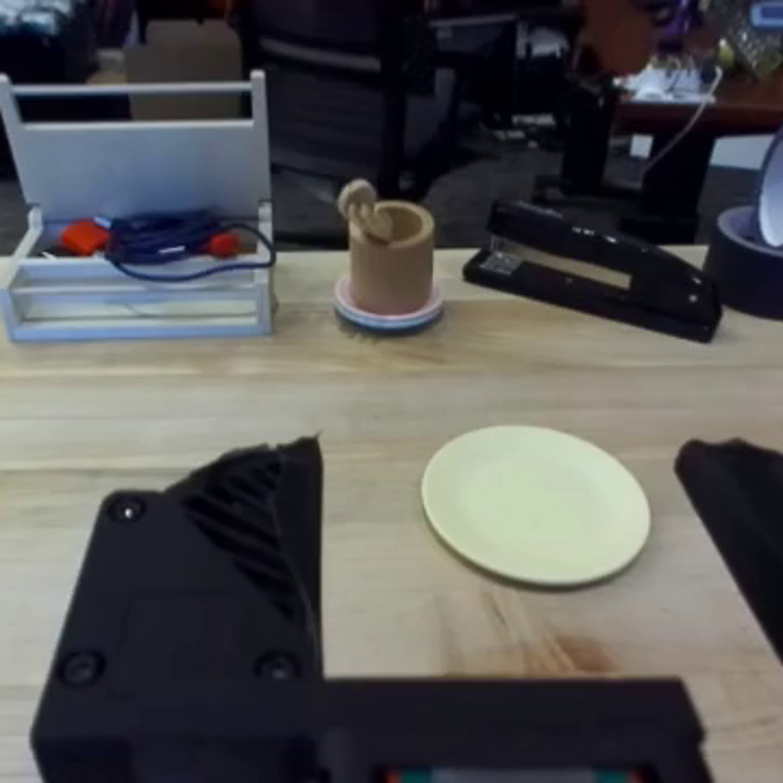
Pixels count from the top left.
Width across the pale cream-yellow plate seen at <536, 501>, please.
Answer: Roughly 4.6in.
